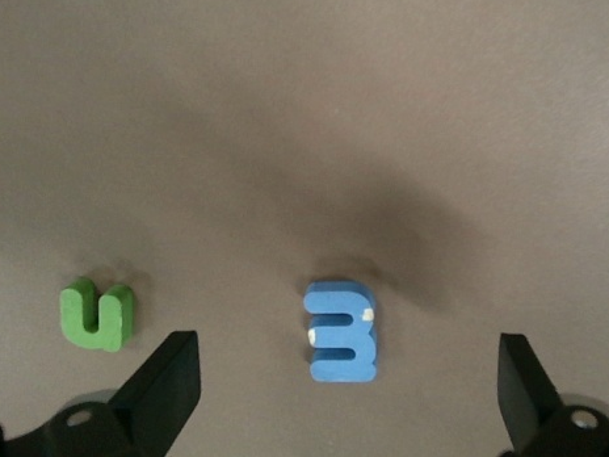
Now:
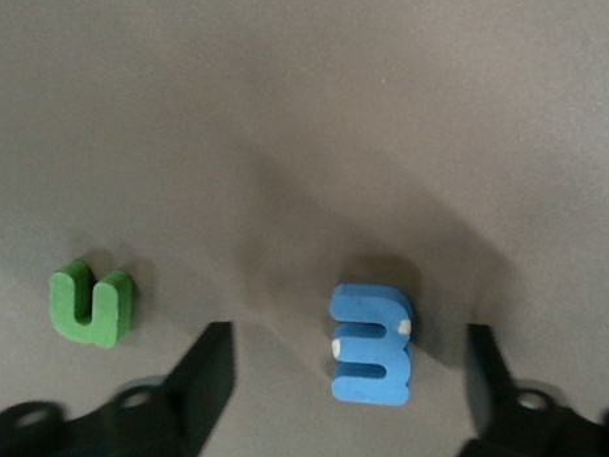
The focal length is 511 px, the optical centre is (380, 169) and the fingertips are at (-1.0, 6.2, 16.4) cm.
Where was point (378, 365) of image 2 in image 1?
[348, 348]
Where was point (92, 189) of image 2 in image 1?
[92, 215]
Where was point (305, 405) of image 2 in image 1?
[289, 388]
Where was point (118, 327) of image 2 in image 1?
[122, 333]
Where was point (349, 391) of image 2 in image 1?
[325, 373]
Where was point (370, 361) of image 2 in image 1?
[341, 346]
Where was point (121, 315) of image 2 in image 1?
[124, 323]
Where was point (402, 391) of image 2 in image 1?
[370, 369]
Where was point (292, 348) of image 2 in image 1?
[274, 340]
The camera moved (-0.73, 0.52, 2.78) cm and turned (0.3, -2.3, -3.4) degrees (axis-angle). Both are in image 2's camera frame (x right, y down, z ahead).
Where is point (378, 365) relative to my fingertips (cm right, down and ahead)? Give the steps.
Match in image 1: (348, 348)
Lens distortion: small
Without the rotation = (348, 348) rotated by (-0.3, 2.3, 3.4) degrees = (358, 349)
Shift in x = 358 − 378 = -20 px
Pixels from centre = 358 − 380 = -22 px
Depth = (focal length × move right − pixels from centre × move ahead) ÷ shift = (511 × (-0.73) − (-22) × 2.78) ÷ (-20) = (-373.03 − (-61.16)) ÷ (-20) = -311.87 ÷ (-20) = 15.6 cm
Right of the camera = (x − centre x) × depth ÷ focal length = (378 − 380) × 15.6 ÷ 511 = -0.1 cm
Down from the camera = (y − centre y) × depth ÷ focal length = (365 − 169) × 15.6 ÷ 511 = 6.0 cm
From the fingertips = (right, down, depth) − fingertips = (-0.1, 6.0, 15.6) − (-1.0, 6.2, 16.4) = (0.9, -0.2, -0.8) cm
Between the fingers? yes
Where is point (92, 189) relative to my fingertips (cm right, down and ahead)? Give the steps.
Match in image 1: (92, 215)
Lens distortion: small
Without the rotation = (92, 215) rotated by (-0.3, 2.3, 3.4) degrees = (116, 200)
Shift in x = 116 − 92 = 24 px
Pixels from centre = 116 − 380 = -264 px
Depth = (focal length × move right − pixels from centre × move ahead) ÷ shift = (511 × (-0.73) − (-264) × 2.78) ÷ 24 = (-373.03 − (-733.92)) ÷ 24 = 360.89 ÷ 24 = 15.0 cm
Right of the camera = (x − centre x) × depth ÷ focal length = (92 − 380) × 15.0 ÷ 511 = -8.5 cm
Down from the camera = (y − centre y) × depth ÷ focal length = (189 − 169) × 15.0 ÷ 511 = 0.6 cm
From the fingertips = (right, down, depth) − fingertips = (-8.5, 0.6, 15.0) − (-1.0, 6.2, 16.4) = (-7.5, -5.6, -1.4) cm
Between the fingers? no
